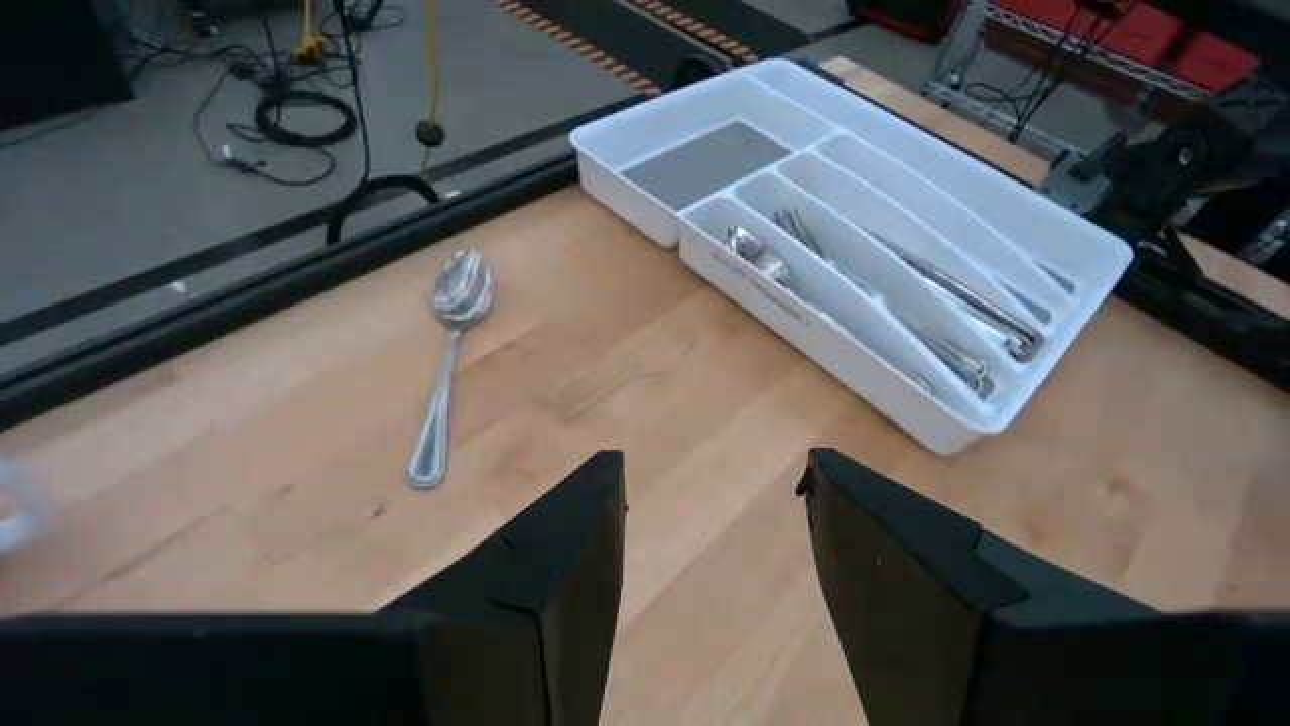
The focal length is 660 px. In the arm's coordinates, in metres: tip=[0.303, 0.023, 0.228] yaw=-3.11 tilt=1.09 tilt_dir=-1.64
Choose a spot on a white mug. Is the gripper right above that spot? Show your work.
White mug: at (25, 523)
Going straight down, the gripper lands: below the image
Gap right in the image ≈ -0.257 m
Gap up in the image ≈ 0.083 m
Image right, in the arm's axes = (cos(yaw), sin(yaw)) = (cos(-3.11), sin(-3.11)) = (-1.000, -0.032)
Image up, in the arm's axes = (-sin(yaw), cos(yaw)) = (0.032, -1.000)
Move = gap right × image right + gap up × image up = -0.257 × (-1.000, -0.032) + 0.083 × (0.032, -1.000) = (0.260, -0.075) m
Target = tip + move = (0.303, 0.023) + (0.260, -0.075) = (0.563, -0.052) m
Distance to move = √(0.260² + (-0.075)²) = 0.271 m
Lined up (within 0.02 m)? 0.271 ≥ 0.02, so no
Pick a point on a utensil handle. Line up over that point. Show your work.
Utensil handle: at (428, 470)
Going straight down, the gripper lands: below the image
Gap right in the image ≈ -0.093 m
Gap up in the image ≈ 0.142 m
Image right, in the arm's axes = (cos(yaw), sin(yaw)) = (cos(-3.11), sin(-3.11)) = (-1.000, -0.032)
Image up, in the arm's axes = (-sin(yaw), cos(yaw)) = (0.032, -1.000)
Move = gap right × image right + gap up × image up = -0.093 × (-1.000, -0.032) + 0.142 × (0.032, -1.000) = (0.098, -0.139) m
Target = tip + move = (0.303, 0.023) + (0.098, -0.139) = (0.401, -0.116) m
Distance to move = √(0.098² + (-0.139)²) = 0.170 m
Lined up before the move (within 0.02 m)? 0.170 ≥ 0.02, so no
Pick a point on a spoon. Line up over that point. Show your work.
Spoon: at (464, 285)
Going straight down, the gripper lands: below the image
Gap right in the image ≈ -0.097 m
Gap up in the image ≈ 0.278 m
Image right, in the arm's axes = (cos(yaw), sin(yaw)) = (cos(-3.11), sin(-3.11)) = (-1.000, -0.032)
Image up, in the arm's axes = (-sin(yaw), cos(yaw)) = (0.032, -1.000)
Move = gap right × image right + gap up × image up = -0.097 × (-1.000, -0.032) + 0.278 × (0.032, -1.000) = (0.106, -0.275) m
Target = tip + move = (0.303, 0.023) + (0.106, -0.275) = (0.409, -0.252) m
Distance to move = √(0.106² + (-0.275)²) = 0.295 m
Lined up before the move (within 0.02 m)? 0.295 ≥ 0.02, so no
